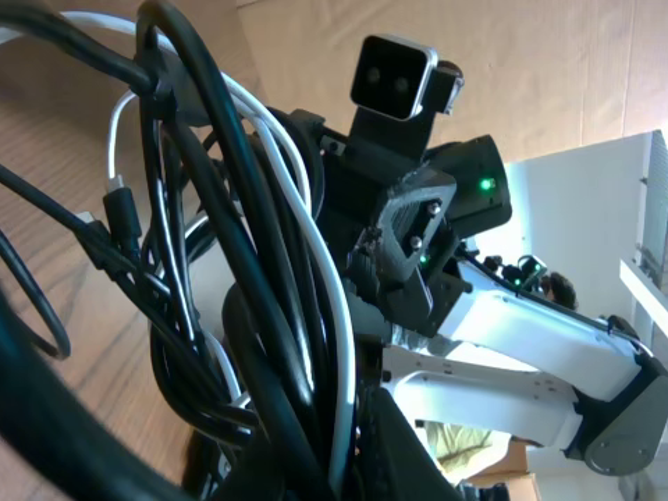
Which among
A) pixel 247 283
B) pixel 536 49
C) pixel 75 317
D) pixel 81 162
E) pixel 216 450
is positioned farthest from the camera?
pixel 536 49

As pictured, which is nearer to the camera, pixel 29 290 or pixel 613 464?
pixel 29 290

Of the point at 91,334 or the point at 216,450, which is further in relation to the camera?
the point at 216,450

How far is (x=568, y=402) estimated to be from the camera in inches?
16.39

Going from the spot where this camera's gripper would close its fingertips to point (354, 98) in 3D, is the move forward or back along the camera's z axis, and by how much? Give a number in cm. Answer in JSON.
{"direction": "forward", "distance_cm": 17.9}

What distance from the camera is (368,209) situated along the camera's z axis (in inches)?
10.67

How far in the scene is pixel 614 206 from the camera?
3.559m

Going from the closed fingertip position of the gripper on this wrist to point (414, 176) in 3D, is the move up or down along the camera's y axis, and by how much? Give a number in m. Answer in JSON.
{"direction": "up", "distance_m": 0.073}

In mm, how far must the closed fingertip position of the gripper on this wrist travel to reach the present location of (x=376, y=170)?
190

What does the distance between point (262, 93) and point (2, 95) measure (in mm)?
590

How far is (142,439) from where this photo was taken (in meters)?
0.348

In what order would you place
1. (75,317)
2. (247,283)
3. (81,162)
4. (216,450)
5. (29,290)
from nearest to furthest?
(247,283), (29,290), (75,317), (81,162), (216,450)

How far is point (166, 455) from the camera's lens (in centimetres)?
37.2

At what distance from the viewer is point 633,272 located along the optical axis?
3.663 m

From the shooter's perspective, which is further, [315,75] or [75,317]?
[315,75]

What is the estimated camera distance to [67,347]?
0.278 m

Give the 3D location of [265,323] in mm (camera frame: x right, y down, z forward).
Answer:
(-11, 12, 72)

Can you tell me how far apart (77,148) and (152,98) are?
0.278 m

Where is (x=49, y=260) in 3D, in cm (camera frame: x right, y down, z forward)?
(-18.6, 0.7, 29.3)

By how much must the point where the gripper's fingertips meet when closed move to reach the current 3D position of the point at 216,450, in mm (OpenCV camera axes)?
(-104, 144, 305)

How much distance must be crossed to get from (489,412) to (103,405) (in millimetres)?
328

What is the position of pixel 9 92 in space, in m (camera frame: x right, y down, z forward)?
(-0.207, -0.100, 0.285)

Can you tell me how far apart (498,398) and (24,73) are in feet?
1.501

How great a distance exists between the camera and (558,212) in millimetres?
3608

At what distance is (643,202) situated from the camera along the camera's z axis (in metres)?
3.524

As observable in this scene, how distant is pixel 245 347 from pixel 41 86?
33.1cm

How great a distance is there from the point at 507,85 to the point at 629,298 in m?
3.913
